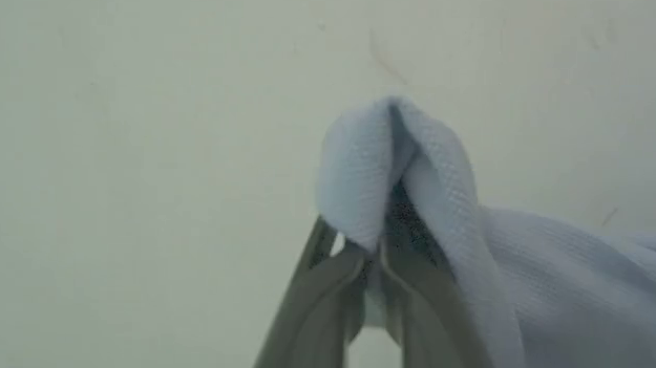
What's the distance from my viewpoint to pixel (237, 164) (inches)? 12.7 in
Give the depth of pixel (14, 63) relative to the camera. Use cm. 30.1 cm
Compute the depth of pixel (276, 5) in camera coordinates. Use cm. 28.4 cm
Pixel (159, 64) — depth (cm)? 29.9 cm
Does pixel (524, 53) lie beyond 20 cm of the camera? yes
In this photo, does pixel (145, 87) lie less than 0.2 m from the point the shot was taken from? no
